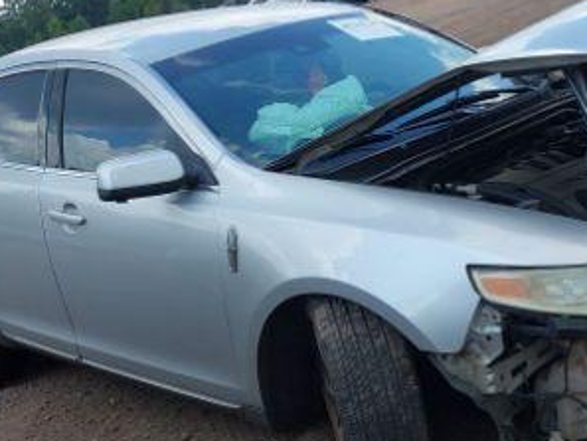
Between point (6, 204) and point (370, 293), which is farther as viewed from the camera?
point (6, 204)

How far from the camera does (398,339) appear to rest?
3306 mm

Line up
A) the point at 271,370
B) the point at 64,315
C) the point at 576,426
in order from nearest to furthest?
the point at 576,426 → the point at 271,370 → the point at 64,315

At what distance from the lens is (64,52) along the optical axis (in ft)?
15.6

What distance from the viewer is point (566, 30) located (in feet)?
11.6

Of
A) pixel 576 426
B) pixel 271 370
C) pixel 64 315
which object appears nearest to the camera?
pixel 576 426

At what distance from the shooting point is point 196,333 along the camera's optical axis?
395 centimetres

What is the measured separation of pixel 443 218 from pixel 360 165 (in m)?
0.50

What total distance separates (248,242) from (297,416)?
0.71 m

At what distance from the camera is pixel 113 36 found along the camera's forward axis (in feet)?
15.8

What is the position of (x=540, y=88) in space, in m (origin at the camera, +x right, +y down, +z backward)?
(0.95, -0.51, -4.25)

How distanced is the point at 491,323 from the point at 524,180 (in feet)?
2.48

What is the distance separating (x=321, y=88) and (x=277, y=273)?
109 cm

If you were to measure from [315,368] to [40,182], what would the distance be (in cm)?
147

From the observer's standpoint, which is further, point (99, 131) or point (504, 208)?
point (99, 131)

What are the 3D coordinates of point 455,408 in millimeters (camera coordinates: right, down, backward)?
(596, 689, -3987)

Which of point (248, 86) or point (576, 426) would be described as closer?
point (576, 426)

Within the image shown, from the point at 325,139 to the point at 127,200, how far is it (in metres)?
0.72

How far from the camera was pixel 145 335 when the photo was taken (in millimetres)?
4201

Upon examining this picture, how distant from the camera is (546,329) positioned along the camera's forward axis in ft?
9.88

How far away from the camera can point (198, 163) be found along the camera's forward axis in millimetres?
3898

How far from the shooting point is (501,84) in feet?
14.6

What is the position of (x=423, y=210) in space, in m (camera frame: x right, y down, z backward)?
(0.40, -0.03, -3.36)
